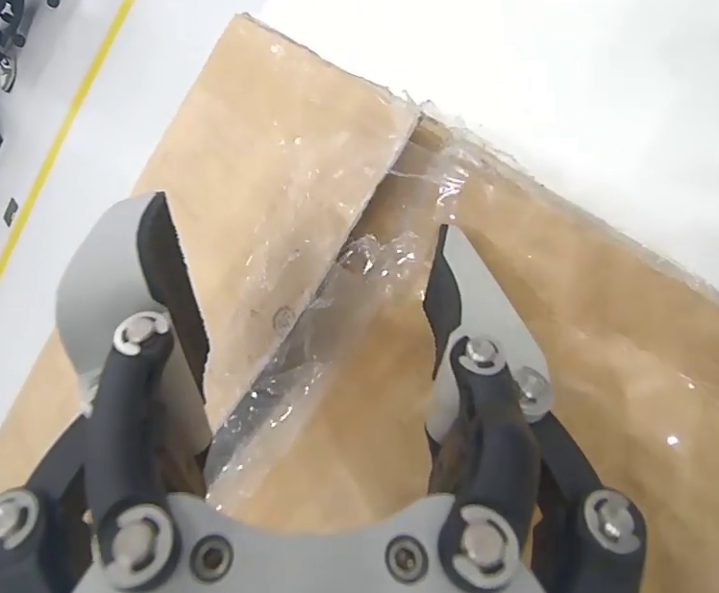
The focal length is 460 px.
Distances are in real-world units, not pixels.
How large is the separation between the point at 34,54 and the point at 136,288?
2.849 m

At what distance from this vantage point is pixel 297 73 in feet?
0.513

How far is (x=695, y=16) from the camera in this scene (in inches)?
9.40

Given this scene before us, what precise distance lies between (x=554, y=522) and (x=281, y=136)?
134 millimetres

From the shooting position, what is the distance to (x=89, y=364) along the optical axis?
3.43 inches

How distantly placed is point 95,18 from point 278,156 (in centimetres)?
232.3

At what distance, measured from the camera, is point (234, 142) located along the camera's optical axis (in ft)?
0.555

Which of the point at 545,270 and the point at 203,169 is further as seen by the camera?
the point at 203,169

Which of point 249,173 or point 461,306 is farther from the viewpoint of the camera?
point 249,173

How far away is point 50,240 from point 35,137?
0.617 m

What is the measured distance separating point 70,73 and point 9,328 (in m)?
1.154

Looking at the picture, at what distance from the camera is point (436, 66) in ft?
1.020

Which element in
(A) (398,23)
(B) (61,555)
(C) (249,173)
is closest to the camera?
(B) (61,555)

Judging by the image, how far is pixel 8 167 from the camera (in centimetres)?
200.8

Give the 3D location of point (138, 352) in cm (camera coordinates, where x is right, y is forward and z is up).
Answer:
(-4.1, 8.3, -1.1)

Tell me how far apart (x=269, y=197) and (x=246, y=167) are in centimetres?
1.9

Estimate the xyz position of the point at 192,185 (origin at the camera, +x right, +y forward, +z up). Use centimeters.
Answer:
(-6.8, 17.9, 4.5)

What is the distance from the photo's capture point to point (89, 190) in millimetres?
1619

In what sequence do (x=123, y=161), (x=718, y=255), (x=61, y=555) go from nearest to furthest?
(x=61, y=555)
(x=718, y=255)
(x=123, y=161)

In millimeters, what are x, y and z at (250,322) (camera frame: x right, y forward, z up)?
(-37, 156, -9)

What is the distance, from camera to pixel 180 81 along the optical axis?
1.434 m

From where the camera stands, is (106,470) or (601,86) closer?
(106,470)

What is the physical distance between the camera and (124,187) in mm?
1511
